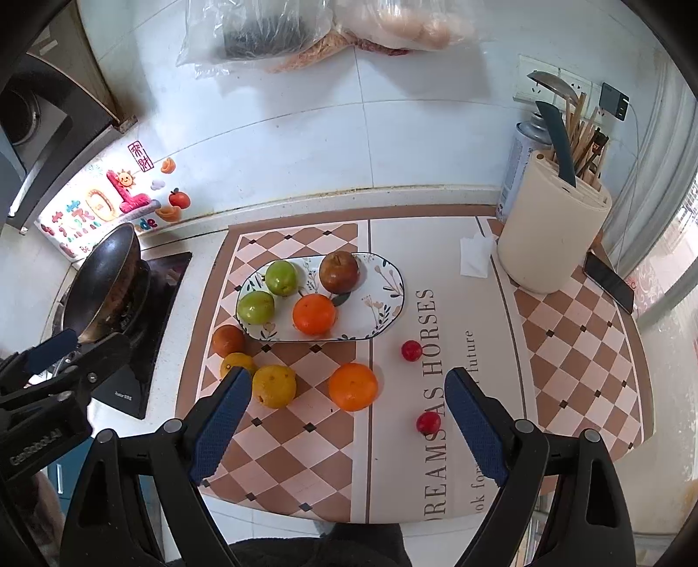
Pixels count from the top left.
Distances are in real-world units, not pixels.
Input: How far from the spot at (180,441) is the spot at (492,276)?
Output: 47.3 centimeters
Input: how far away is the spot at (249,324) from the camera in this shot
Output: 41.4 centimeters
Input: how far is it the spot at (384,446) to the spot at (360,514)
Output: 10.3 centimeters
